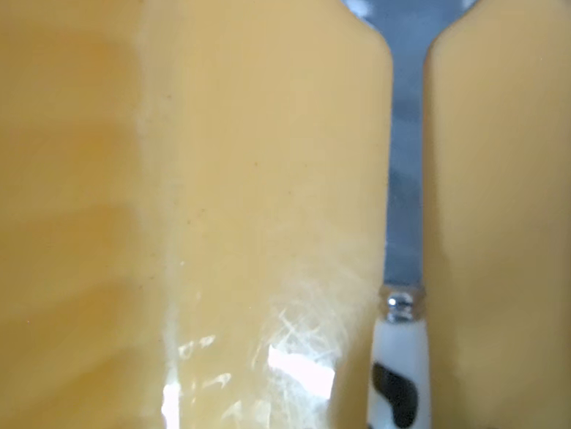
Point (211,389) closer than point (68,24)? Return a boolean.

false

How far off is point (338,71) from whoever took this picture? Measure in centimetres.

approximately 9.3 centimetres

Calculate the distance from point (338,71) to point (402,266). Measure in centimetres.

approximately 3.7 centimetres

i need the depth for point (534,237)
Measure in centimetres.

approximately 8.3 centimetres

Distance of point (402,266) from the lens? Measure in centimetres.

approximately 9.3 centimetres

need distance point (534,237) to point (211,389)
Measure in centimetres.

approximately 7.7 centimetres

